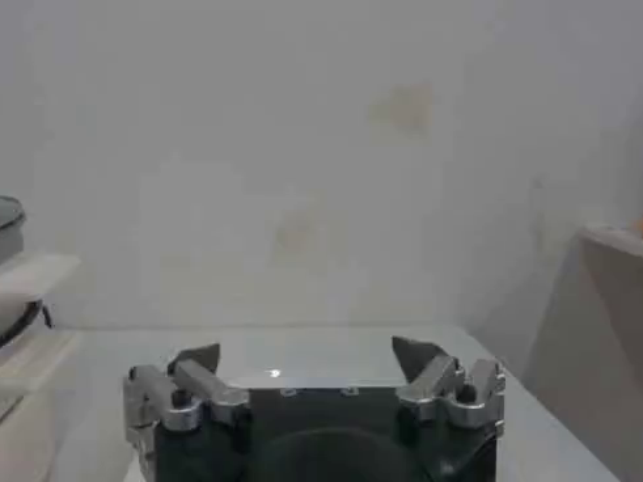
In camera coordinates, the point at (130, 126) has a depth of 52.2 cm.
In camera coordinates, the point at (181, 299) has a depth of 57.3 cm.
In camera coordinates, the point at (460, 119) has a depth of 57.8 cm.
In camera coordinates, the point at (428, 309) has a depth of 63.0 cm.
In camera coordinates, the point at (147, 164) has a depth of 53.8 cm.
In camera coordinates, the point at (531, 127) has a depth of 59.4 cm.
